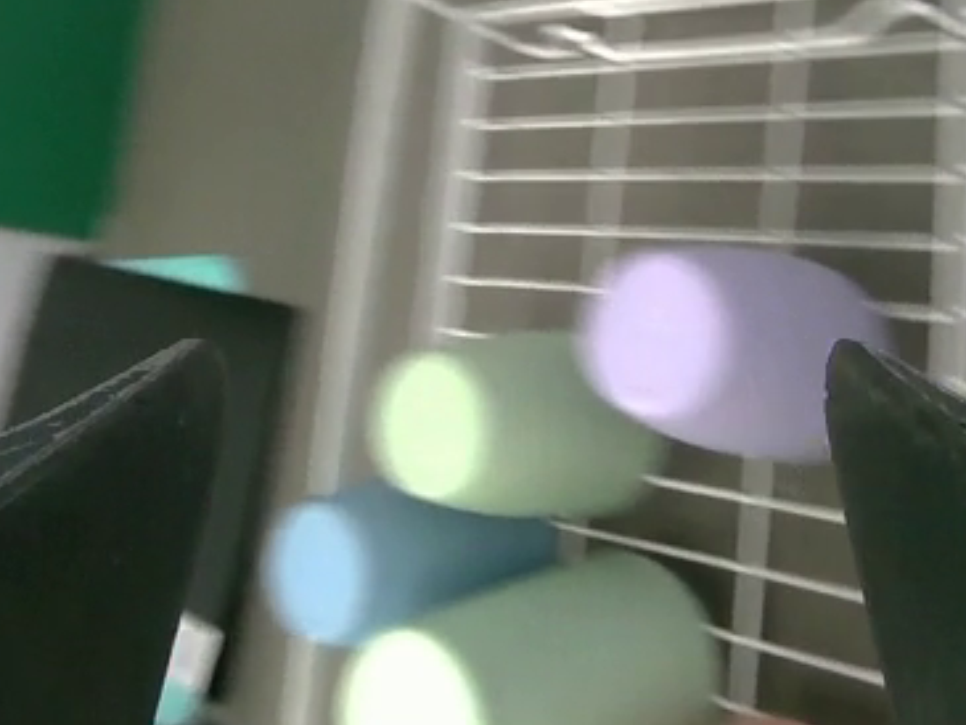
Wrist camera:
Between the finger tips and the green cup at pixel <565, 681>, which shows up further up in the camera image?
The finger tips
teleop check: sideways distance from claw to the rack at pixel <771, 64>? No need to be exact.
Right: 11 cm
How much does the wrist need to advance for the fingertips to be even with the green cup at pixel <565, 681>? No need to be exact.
2 cm
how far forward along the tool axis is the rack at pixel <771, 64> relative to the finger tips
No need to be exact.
29 cm
